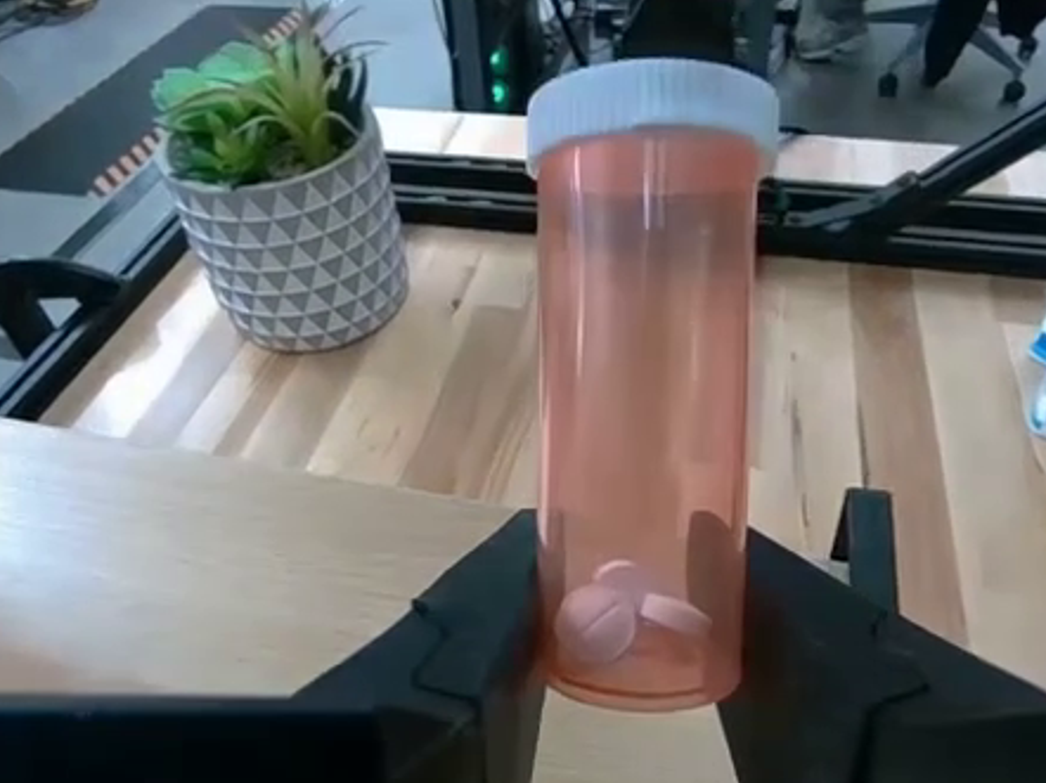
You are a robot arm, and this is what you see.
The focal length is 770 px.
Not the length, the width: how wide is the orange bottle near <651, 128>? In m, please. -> Around 0.023 m
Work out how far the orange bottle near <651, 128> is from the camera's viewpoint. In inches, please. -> Around 3.1 in
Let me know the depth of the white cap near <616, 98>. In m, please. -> Around 0.079 m
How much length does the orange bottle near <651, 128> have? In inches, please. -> Around 2.7 in
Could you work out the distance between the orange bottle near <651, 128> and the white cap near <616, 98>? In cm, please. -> Around 0.5 cm
